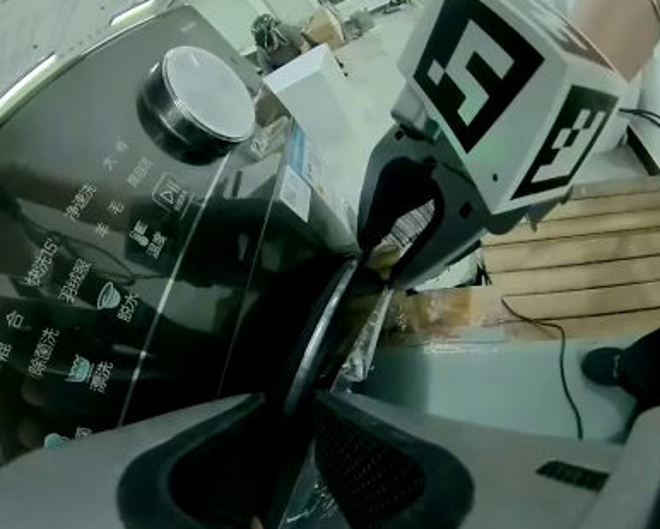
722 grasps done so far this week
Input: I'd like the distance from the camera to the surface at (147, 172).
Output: 90 mm
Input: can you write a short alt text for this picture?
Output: a gripper's view of a dark appliance panel with chinese labels, next to another gripper with black and white square markers on it.
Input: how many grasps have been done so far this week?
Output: 722 grasps
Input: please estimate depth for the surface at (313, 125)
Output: 2117 mm
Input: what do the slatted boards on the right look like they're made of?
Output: they look like they're made of wood.
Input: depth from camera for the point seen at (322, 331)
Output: 125 mm
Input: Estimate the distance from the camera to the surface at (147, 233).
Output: 87 mm
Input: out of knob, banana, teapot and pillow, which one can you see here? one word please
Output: knob
